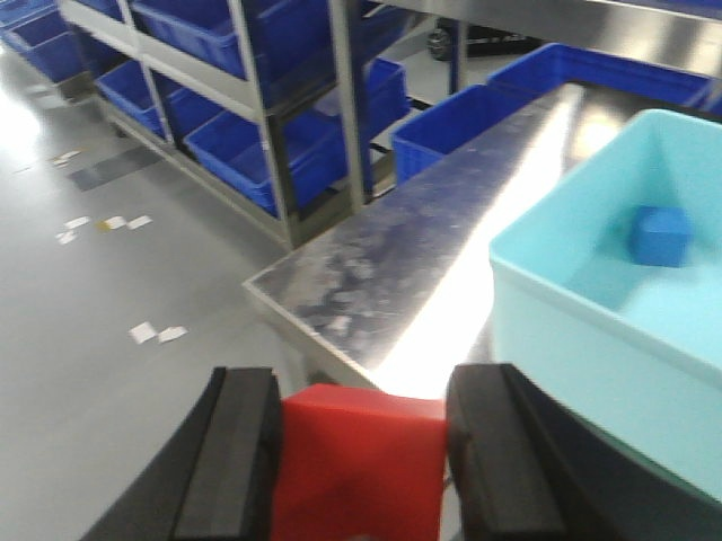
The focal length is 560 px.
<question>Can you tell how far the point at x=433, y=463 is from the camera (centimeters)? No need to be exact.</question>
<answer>11 cm.</answer>
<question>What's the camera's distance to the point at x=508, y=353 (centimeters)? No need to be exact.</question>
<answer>38 cm.</answer>
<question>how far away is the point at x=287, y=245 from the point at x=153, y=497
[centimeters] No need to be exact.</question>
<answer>148 cm.</answer>
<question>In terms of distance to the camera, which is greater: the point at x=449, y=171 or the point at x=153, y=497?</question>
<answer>The point at x=449, y=171.</answer>
